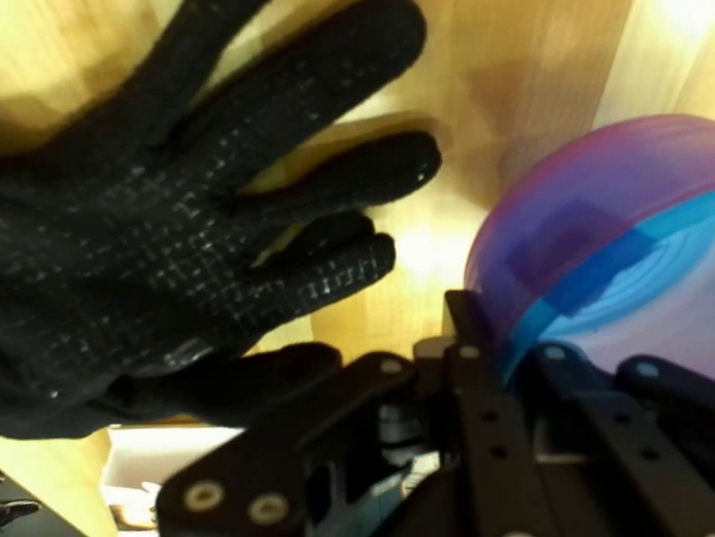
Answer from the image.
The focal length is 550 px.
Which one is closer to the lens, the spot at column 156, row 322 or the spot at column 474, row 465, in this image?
spot at column 474, row 465

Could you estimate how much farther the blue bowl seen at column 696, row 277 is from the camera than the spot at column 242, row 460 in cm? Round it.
9

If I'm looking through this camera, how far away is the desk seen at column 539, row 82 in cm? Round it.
17

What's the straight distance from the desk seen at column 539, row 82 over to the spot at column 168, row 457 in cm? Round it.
28

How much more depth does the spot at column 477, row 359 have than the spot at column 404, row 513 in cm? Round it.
4

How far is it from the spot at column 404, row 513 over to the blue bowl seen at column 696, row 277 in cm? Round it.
15

